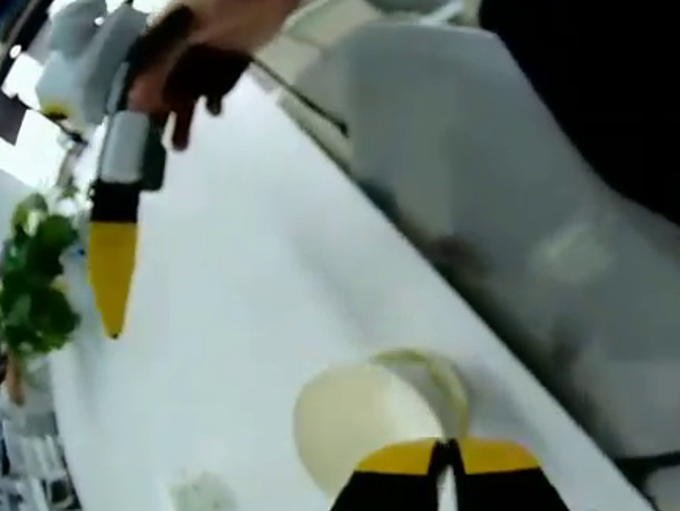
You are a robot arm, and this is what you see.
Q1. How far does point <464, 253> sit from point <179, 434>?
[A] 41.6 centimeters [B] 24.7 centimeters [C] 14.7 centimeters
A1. A

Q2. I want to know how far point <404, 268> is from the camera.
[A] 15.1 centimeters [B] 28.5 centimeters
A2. B

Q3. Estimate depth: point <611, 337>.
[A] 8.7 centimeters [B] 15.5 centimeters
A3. B

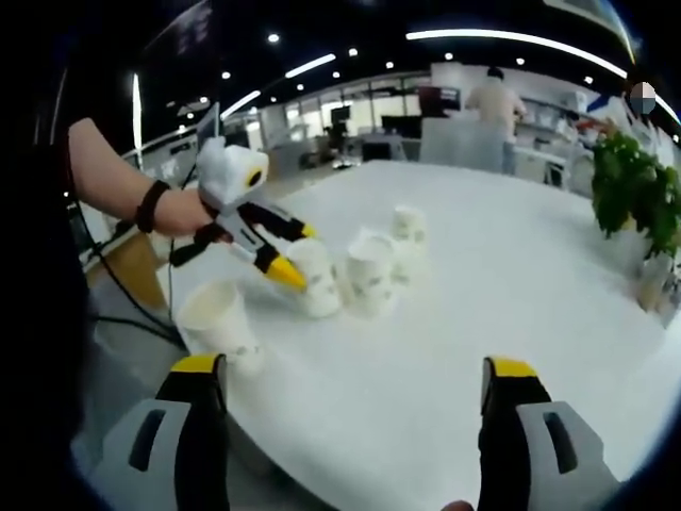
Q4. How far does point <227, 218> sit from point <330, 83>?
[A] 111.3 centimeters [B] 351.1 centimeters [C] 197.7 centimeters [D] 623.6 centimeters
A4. D

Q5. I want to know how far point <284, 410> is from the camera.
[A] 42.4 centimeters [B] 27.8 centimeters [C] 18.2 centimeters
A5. C

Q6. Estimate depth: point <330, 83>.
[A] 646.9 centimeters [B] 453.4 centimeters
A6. B

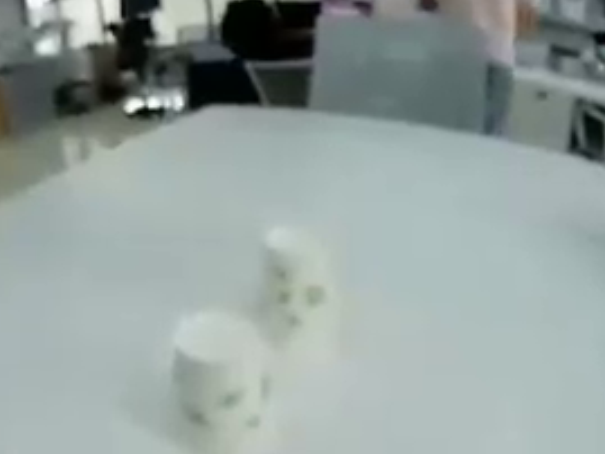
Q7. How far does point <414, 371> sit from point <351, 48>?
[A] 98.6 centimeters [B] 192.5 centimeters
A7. A

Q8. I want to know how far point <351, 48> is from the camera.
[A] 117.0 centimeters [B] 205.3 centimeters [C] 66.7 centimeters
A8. A

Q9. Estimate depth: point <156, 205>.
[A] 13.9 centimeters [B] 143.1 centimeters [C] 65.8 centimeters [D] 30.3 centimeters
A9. C

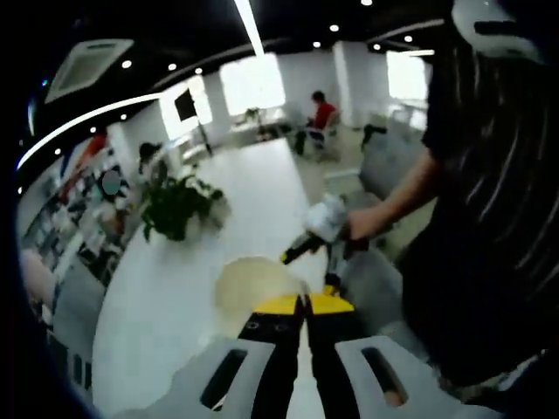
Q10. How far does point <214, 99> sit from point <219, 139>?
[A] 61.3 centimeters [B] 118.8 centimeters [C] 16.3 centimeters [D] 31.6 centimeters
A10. B

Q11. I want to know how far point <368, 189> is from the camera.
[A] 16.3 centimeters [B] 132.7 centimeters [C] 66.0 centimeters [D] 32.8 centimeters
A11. B

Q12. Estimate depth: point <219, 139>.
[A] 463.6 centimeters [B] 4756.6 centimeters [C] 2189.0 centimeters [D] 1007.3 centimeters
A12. A

